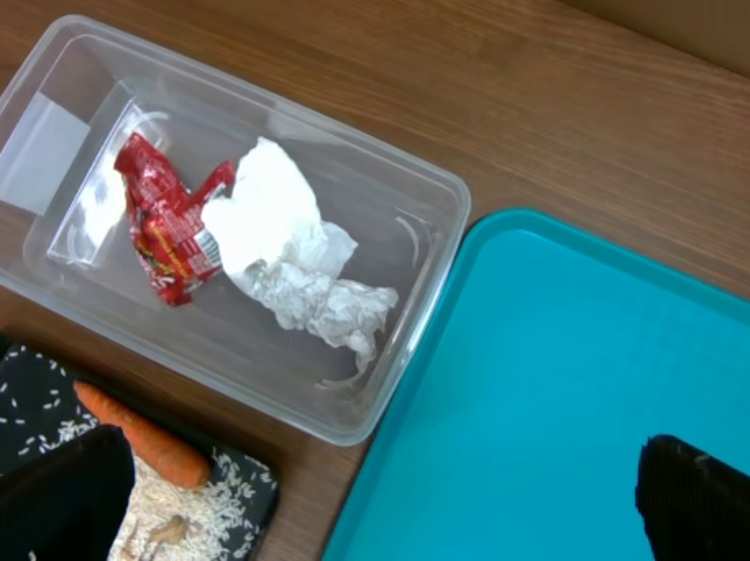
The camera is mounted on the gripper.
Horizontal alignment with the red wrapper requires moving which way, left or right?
left

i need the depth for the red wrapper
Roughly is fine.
41 centimetres

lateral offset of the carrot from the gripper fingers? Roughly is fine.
left 16 centimetres

